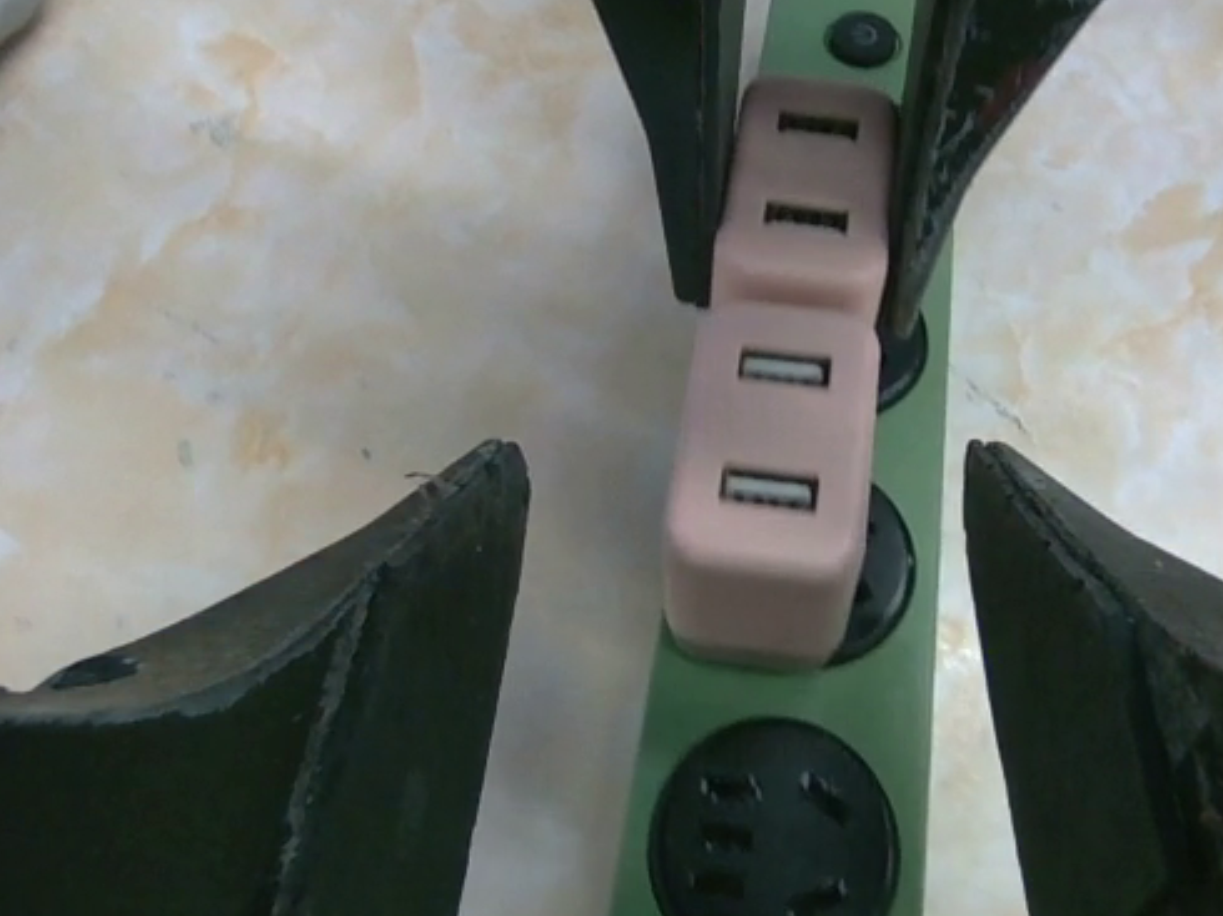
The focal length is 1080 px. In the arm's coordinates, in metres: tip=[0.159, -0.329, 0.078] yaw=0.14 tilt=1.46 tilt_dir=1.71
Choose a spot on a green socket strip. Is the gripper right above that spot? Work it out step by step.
Green socket strip: at (867, 697)
Going straight down, the gripper lands at: (741, 469)
Gap right in the picture ≈ 0.020 m
Gap up in the picture ≈ -0.020 m
Picture right, in the arm's axes = (cos(yaw), sin(yaw)) = (cos(0.14), sin(0.14)) = (0.990, 0.140)
Picture up, in the arm's axes = (-sin(yaw), cos(yaw)) = (-0.140, 0.990)
Move = gap right × picture right + gap up × picture up = 0.020 × (0.990, 0.140) + (-0.020) × (-0.140, 0.990) = (0.023, -0.017) m
New position = tip + move = (0.159, -0.329) + (0.023, -0.017) = (0.182, -0.346) m
Length of the move = √(0.023² + (-0.017)²) = 0.029 m
Lined up (within 0.02 m)? 0.029 ≥ 0.02, so no
